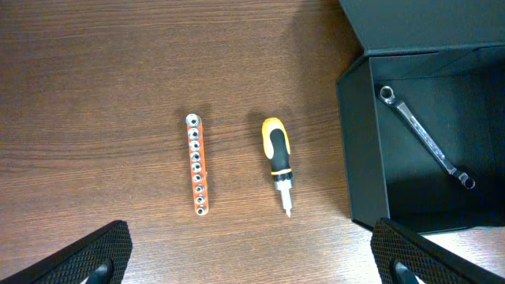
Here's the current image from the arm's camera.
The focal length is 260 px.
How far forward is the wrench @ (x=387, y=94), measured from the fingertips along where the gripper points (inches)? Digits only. 10.1
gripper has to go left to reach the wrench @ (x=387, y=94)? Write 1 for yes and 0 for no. 0
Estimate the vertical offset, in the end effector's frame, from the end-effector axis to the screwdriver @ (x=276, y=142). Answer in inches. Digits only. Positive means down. 2.2
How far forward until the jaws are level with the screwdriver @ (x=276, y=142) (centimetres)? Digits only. 19.4
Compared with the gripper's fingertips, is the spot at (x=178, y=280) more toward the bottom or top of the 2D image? bottom
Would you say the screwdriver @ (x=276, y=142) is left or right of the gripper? right
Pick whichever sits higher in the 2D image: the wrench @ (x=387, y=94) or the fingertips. the wrench @ (x=387, y=94)
